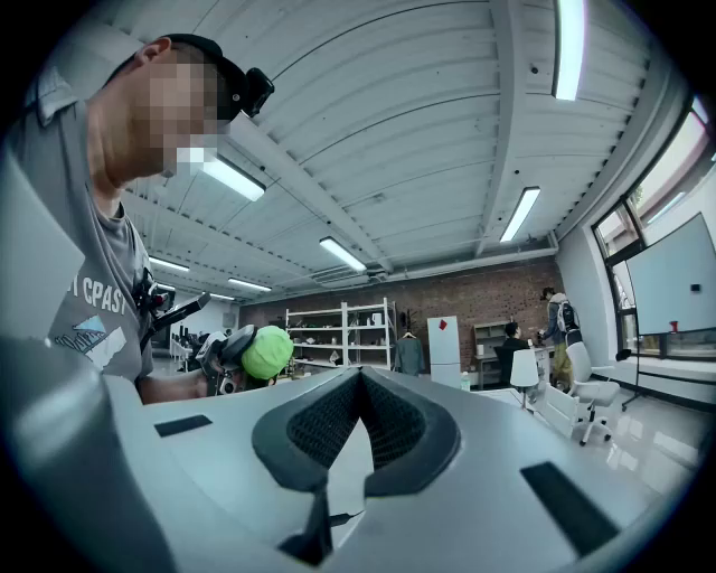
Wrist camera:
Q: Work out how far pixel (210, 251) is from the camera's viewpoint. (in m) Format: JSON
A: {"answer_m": 2.83}
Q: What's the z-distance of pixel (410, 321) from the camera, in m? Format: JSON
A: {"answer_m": 3.36}
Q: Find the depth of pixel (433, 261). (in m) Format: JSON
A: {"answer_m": 3.82}
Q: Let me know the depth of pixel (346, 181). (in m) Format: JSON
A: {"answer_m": 1.67}
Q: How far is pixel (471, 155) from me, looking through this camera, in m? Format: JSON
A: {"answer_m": 1.22}
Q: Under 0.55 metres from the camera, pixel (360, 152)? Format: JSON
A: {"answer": false}
